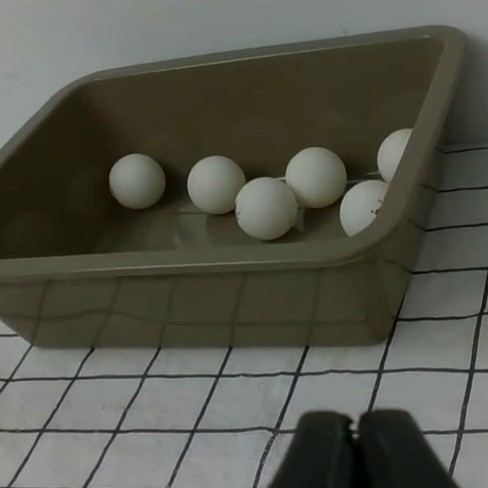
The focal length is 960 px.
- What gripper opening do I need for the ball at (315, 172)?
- 3.9 cm
